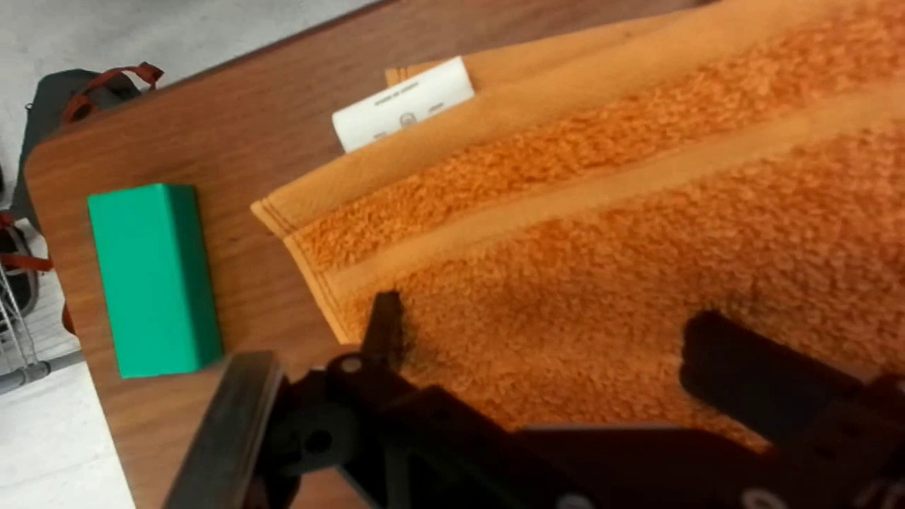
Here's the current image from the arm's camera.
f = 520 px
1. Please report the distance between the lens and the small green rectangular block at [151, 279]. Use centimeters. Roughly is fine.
17
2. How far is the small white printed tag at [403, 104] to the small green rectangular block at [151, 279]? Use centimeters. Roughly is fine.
10
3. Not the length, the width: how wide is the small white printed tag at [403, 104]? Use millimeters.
13
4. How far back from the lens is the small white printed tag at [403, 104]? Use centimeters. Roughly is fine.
15
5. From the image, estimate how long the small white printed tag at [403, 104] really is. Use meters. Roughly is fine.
0.04
